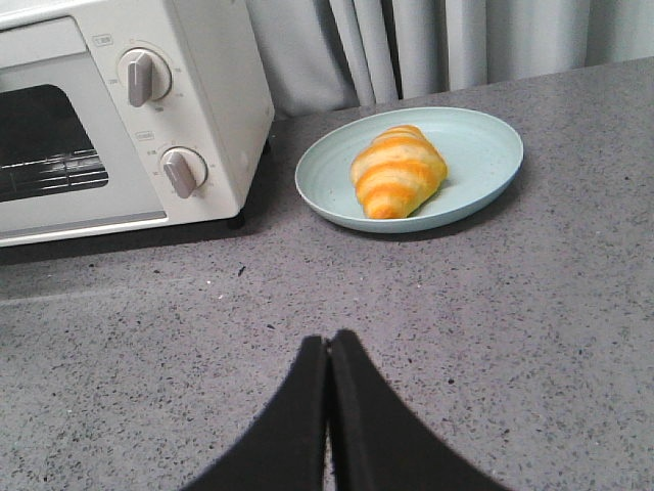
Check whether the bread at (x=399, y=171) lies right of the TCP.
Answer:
Yes
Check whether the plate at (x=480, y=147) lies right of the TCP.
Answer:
Yes
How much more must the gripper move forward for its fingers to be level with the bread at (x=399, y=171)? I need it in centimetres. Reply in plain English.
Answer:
The fingertips would come level with the bread at (x=399, y=171) after a forward move of 29.7cm.
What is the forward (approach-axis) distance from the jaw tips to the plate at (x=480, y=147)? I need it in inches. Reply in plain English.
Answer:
Only counting the approach direction, the plate at (x=480, y=147) is forward of the fingertip plane by 14.3in.
